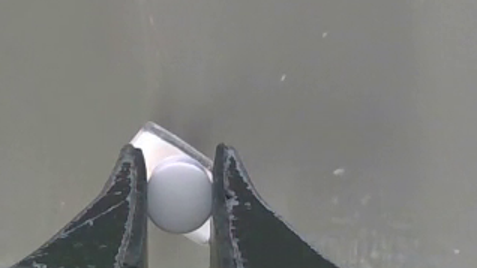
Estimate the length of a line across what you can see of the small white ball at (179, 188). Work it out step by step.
Actual span ≈ 1.6 cm
Opposite edges: (179, 156), (179, 232)
Span in the image = 232 - 156 = 76 px
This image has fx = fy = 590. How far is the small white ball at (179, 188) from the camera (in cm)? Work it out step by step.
Distance from the camera = focal length × actual span / span in the image = 590 × 1.6 / 76 = 12.4 cm
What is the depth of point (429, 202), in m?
0.213
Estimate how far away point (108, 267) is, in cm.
7.8
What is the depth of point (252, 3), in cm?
22.3
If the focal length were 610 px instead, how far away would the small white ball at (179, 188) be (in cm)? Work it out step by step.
Distance from the camera = focal length × actual span / span in the image = 610 × 1.6 / 76 = 12.8 cm
